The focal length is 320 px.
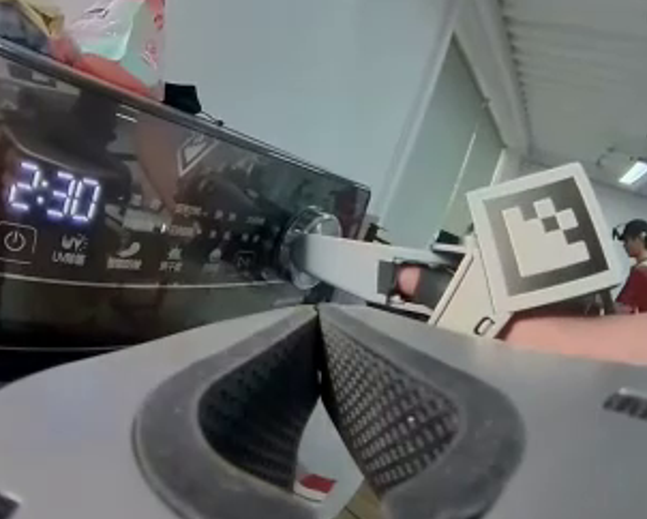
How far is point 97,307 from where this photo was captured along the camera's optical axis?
0.507 feet

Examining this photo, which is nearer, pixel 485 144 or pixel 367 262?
pixel 367 262

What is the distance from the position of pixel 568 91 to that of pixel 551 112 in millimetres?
731

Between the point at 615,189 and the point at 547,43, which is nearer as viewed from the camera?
the point at 547,43

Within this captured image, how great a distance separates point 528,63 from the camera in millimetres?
2509

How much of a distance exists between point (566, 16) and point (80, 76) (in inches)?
117.74

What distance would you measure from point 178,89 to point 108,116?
0.361 m

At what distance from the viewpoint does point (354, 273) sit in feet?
0.673

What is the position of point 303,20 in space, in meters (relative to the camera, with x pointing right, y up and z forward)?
(-0.075, 0.848, 0.943)

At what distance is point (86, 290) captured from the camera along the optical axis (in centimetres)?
14.6

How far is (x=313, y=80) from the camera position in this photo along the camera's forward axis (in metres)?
1.131

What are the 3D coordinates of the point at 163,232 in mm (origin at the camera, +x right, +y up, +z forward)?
(-86, 11, 166)

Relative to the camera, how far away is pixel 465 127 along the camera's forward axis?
2930 millimetres

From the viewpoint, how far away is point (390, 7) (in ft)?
4.013

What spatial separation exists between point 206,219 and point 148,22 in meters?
0.286

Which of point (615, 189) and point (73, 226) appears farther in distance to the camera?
point (615, 189)

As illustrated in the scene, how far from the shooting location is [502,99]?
3.112 meters
